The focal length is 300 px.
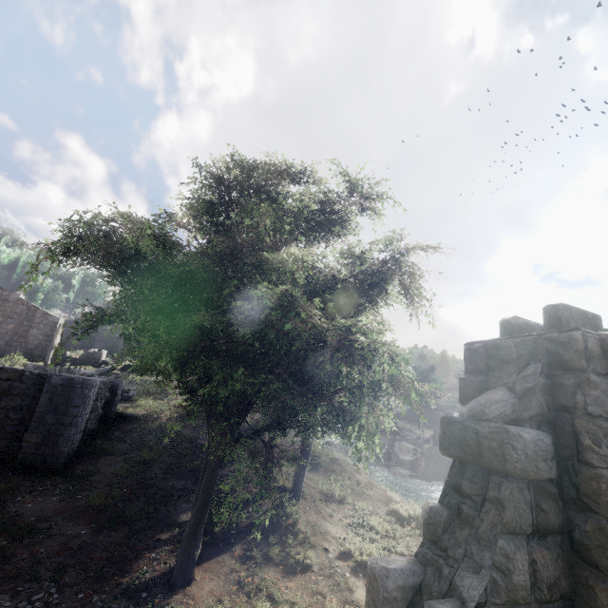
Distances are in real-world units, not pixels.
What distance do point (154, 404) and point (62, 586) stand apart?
13.7 metres

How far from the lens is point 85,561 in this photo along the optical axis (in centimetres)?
691

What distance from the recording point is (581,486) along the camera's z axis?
241cm

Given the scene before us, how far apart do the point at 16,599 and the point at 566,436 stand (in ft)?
31.3

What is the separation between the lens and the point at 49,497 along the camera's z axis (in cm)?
899

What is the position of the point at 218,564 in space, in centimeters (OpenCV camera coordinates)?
(-211, 646, 754)

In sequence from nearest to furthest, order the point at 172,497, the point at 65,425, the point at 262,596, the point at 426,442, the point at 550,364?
the point at 550,364 < the point at 262,596 < the point at 172,497 < the point at 65,425 < the point at 426,442

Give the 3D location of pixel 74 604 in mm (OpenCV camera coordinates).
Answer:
(-4463, 5849, 5914)

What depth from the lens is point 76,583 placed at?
6.31m

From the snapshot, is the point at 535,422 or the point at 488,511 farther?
the point at 535,422

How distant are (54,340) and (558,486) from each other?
33.0m

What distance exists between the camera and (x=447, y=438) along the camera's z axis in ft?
9.83

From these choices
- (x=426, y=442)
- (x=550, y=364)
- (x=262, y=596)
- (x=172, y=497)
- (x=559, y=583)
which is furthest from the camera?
(x=426, y=442)

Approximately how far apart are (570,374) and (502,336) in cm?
106

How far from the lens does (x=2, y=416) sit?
1061 centimetres

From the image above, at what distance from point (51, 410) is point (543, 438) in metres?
14.0

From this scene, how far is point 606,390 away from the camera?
2.55 m

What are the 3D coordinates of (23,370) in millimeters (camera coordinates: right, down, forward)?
(-10230, 2441, 11078)

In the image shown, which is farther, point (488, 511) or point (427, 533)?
point (427, 533)

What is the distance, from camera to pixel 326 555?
8.35 metres

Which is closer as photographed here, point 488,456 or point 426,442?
point 488,456

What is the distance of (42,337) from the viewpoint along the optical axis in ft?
91.3

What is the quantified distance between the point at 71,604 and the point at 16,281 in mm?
75448
